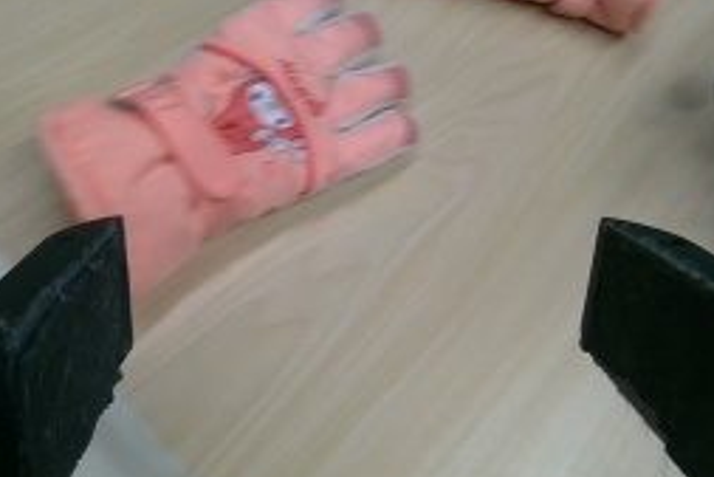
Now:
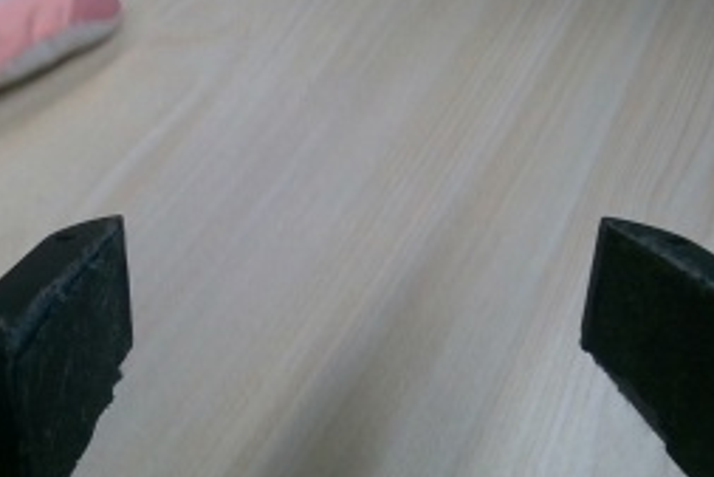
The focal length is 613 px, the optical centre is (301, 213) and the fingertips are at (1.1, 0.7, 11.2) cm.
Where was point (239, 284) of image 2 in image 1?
[477, 324]
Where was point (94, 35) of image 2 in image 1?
[405, 151]
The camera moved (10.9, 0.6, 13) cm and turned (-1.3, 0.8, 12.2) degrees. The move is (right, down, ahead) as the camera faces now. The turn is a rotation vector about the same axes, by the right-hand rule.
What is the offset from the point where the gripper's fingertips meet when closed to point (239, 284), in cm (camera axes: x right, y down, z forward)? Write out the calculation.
Match in image 1: (477, 324)
Lens distortion: small
With the camera's turn undone = (477, 324) rotated by (1.3, -0.8, -12.2) degrees = (485, 271)
Shift in x = 485 - 239 = 246 px
Pixels from centre = 485 - 301 = 184 px
Depth = (focal length * move right - pixels from centre * move ahead) / shift = (613 * 10.9 - 184 * 13) / 246 = (6681.7 - 2392) / 246 = 4289.7 / 246 = 17.4 cm
Right of the camera = (x - centre x) * depth / focal length = (239 - 301) * 17.4 / 613 = -1.8 cm
Down from the camera = (y - centre y) * depth / focal length = (284 - 213) * 17.4 / 613 = 2.0 cm
From the fingertips = (right, down, depth) - fingertips = (-1.8, 2.0, 17.4) - (1.1, 0.7, 11.2) = (-2.9, 1.3, 6.2) cm
Between the fingers? no
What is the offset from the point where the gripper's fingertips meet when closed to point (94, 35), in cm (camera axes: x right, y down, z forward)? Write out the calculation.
Match in image 1: (405, 151)
Lens distortion: small
With the camera's turn undone = (405, 151) rotated by (1.3, -0.8, -12.2) degrees = (380, 117)
Shift in x = 380 - 94 = 286 px
Pixels from centre = 380 - 301 = 79 px
Depth = (focal length * move right - pixels from centre * move ahead) / shift = (613 * 10.9 - 79 * 13) / 286 = (6681.7 - 1027) / 286 = 5654.7 / 286 = 19.8 cm
Right of the camera = (x - centre x) * depth / focal length = (94 - 301) * 19.8 / 613 = -6.7 cm
Down from the camera = (y - centre y) * depth / focal length = (35 - 213) * 19.8 / 613 = -5.7 cm
From the fingertips = (right, down, depth) - fingertips = (-6.7, -5.7, 19.8) - (1.1, 0.7, 11.2) = (-7.8, -6.4, 8.6) cm
Between the fingers? no
